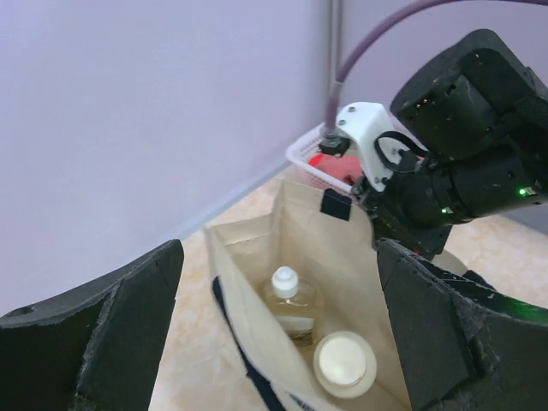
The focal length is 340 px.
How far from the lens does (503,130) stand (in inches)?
7.90

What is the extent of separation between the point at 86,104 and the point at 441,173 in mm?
474

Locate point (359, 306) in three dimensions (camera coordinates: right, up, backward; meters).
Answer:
(0.109, -0.136, -0.451)

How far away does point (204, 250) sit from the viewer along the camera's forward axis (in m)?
0.66

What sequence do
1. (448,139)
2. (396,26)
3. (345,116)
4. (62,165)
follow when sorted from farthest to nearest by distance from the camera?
(396,26)
(62,165)
(345,116)
(448,139)

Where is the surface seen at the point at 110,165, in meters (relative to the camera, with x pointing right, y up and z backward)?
(-0.275, 0.066, -0.543)

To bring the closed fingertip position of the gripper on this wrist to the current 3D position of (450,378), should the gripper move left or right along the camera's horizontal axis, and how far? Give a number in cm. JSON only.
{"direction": "right", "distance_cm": 4.4}

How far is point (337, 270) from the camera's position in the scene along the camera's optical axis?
438mm

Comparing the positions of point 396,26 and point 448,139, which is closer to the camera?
point 448,139

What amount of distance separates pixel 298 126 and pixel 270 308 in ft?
1.82

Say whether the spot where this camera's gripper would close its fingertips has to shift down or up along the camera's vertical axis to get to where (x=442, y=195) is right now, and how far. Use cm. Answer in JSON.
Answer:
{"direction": "up", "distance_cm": 2.7}

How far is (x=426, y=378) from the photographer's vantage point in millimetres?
99

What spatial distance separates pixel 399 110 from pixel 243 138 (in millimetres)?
541

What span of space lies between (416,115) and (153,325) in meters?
0.19

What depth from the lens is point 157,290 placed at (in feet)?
0.40

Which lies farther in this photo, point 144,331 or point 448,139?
point 448,139

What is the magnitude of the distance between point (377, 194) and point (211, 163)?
47.1 centimetres

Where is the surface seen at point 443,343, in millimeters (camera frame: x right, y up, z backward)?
(44, -37, -89)

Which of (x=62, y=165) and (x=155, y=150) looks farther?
(x=155, y=150)

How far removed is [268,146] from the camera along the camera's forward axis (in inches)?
31.66

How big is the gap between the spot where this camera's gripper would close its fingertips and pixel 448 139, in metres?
0.14

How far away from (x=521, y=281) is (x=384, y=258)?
21.92 inches

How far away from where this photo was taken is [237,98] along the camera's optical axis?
0.67 meters

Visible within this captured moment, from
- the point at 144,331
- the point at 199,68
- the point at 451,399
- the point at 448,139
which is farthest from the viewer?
the point at 199,68

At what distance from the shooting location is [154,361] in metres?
0.12

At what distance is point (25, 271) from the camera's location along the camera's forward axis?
1.711 ft

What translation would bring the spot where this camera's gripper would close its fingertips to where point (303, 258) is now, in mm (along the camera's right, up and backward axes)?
(33, -52, -310)
